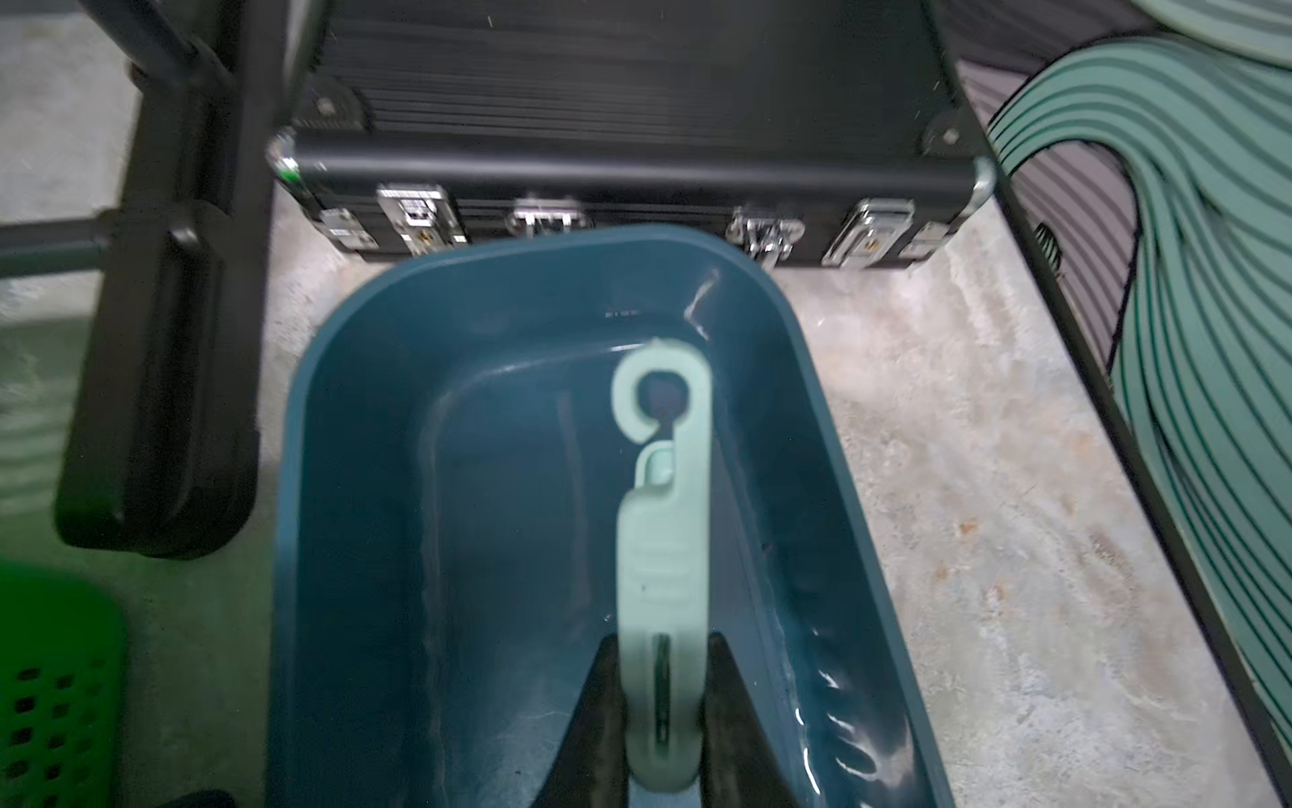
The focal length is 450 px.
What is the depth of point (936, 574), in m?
0.21
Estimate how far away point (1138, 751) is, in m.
0.19
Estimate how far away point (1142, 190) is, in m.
0.27
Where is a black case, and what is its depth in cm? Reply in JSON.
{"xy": [603, 110], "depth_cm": 19.1}
